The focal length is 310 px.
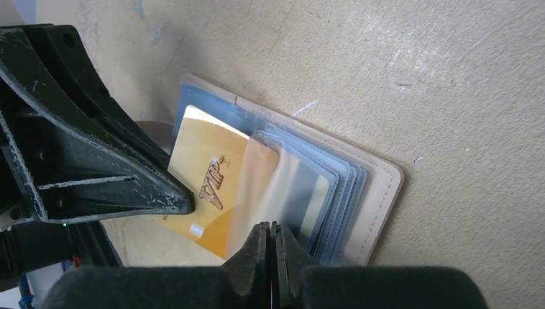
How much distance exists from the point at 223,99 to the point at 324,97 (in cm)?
7.2

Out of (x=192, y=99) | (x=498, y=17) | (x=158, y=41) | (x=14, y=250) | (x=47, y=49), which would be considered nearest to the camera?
(x=498, y=17)

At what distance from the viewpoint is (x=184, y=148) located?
171mm

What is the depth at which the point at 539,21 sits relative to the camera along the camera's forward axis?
92 mm

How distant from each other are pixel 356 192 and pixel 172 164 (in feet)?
0.338

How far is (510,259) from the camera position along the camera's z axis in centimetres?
10.3

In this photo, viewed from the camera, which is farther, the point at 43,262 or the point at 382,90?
the point at 43,262

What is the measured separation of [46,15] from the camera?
0.425m

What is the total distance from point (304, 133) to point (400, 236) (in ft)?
0.210

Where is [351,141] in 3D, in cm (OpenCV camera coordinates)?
(3.5, -0.6, 13.9)

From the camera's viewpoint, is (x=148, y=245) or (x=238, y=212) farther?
(x=148, y=245)

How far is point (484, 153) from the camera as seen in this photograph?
10.5 centimetres

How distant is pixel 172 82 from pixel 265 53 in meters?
0.096

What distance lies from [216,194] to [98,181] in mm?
65

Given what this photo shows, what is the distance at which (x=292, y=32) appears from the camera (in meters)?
0.154

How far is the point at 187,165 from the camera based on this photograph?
0.569ft

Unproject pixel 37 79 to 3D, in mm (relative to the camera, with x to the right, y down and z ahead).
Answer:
(-114, -36, 152)

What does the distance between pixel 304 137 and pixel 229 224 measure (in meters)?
0.067

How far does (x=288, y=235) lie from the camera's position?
0.387 feet

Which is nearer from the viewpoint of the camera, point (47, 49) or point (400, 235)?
point (400, 235)

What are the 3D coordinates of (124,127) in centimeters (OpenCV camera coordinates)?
(-8.4, -1.5, 17.8)

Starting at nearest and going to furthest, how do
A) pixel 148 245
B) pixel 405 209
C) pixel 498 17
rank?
pixel 498 17 < pixel 405 209 < pixel 148 245

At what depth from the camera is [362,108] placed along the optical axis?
5.27 inches
